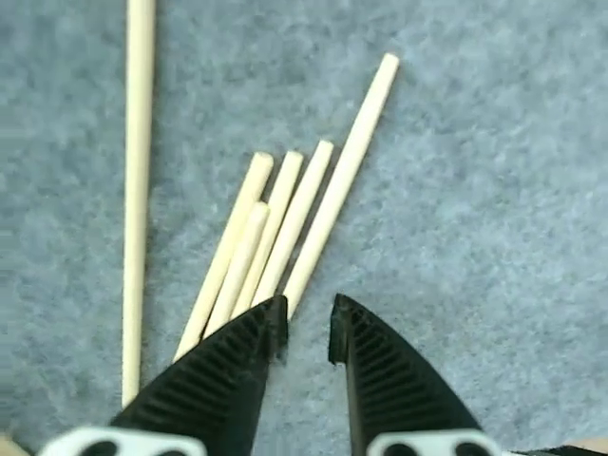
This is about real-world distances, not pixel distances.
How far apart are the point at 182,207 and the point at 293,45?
5.5cm

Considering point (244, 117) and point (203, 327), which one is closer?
point (244, 117)

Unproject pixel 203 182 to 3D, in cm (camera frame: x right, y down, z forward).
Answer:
(-3.2, -1.3, 12.3)

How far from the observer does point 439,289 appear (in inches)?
5.59

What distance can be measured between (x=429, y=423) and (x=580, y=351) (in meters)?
0.11

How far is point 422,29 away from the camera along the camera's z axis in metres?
0.10

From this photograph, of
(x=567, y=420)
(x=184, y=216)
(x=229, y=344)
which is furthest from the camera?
(x=567, y=420)

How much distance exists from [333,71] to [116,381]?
13.2 centimetres

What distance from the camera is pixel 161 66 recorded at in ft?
0.35

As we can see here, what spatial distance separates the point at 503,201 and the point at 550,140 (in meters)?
0.02

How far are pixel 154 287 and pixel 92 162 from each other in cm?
4.4

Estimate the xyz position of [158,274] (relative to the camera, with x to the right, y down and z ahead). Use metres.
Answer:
(-0.050, 0.015, 0.137)

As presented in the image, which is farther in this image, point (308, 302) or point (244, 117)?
point (308, 302)

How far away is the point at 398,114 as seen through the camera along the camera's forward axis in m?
0.12

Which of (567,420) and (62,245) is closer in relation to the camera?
(62,245)

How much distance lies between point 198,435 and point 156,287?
72 millimetres

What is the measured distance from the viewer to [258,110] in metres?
0.11

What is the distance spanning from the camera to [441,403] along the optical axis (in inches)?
3.41

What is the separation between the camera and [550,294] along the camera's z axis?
144 millimetres

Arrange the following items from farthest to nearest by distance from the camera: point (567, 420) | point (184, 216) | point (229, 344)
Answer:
point (567, 420), point (184, 216), point (229, 344)

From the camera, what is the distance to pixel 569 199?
0.13 metres

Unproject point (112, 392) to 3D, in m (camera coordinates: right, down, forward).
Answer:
(-0.075, 0.061, 0.160)

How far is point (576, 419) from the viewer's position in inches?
6.77
